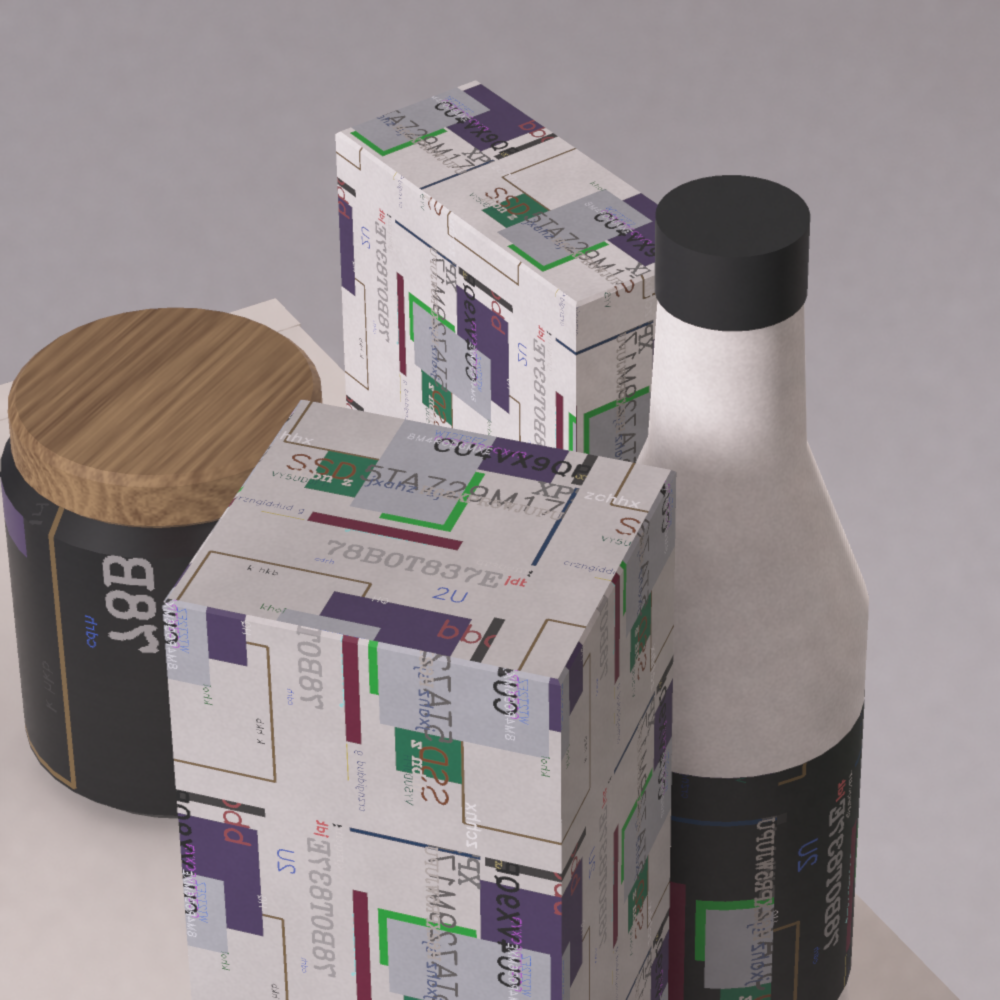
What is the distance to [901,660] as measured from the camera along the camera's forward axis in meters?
2.818

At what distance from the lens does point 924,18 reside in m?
3.528

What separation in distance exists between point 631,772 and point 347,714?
0.069m

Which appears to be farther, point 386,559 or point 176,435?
point 176,435

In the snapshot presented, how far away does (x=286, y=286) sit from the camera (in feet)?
10.506

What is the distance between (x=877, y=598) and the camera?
287.4cm

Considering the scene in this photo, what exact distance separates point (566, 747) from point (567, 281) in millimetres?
161

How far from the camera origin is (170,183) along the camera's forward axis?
3.326m

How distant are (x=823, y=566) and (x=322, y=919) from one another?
0.418 ft

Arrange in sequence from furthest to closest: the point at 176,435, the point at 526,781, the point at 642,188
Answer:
the point at 642,188
the point at 176,435
the point at 526,781

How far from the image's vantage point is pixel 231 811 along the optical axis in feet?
2.586

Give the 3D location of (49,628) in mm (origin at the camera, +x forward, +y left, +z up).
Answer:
(995, 107, -31)

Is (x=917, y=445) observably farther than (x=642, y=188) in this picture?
No

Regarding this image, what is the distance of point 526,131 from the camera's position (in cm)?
93.9

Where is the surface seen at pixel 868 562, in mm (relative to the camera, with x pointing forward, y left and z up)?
(2908, -256, -43)

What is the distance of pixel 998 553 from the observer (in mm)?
2914

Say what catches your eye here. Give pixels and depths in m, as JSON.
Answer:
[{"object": "bottle", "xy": [753, 610], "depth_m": 0.835}]

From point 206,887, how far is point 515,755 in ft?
0.262
